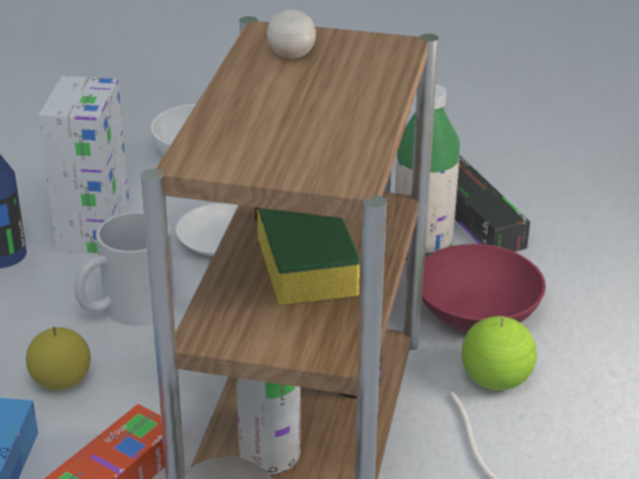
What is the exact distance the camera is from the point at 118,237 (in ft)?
4.309

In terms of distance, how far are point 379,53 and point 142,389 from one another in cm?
40.1

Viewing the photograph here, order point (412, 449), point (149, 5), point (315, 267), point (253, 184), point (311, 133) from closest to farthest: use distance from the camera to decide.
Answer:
point (253, 184) < point (311, 133) < point (315, 267) < point (412, 449) < point (149, 5)

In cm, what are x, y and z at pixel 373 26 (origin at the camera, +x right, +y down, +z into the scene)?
(8.1, -31.7, 189.8)

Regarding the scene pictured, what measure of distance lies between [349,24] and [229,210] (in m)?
0.555

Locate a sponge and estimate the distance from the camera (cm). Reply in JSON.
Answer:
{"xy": [308, 255], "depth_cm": 102.9}

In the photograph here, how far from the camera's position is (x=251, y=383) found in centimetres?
104.2

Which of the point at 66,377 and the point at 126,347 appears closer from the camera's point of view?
the point at 66,377

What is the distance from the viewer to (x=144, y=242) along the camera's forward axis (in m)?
1.326

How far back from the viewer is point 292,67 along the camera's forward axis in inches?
40.87

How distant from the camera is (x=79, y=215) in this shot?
54.20 inches

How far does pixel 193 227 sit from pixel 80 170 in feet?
0.503

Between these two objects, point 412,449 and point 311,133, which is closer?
point 311,133

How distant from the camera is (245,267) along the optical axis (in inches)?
42.52

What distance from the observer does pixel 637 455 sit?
1.147 meters

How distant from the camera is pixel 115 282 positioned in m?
1.273

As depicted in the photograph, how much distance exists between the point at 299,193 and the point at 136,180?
68.5 cm

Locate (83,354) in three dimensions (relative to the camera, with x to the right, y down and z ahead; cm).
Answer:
(-22.1, 10.8, 119.6)

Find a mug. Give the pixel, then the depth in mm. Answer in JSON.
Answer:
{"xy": [122, 270], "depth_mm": 1261}
